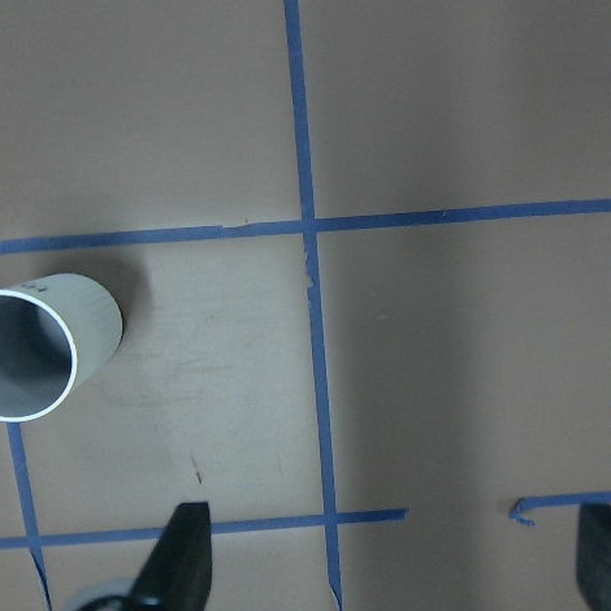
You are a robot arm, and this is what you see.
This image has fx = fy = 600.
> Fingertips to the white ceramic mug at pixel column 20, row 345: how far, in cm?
37 cm
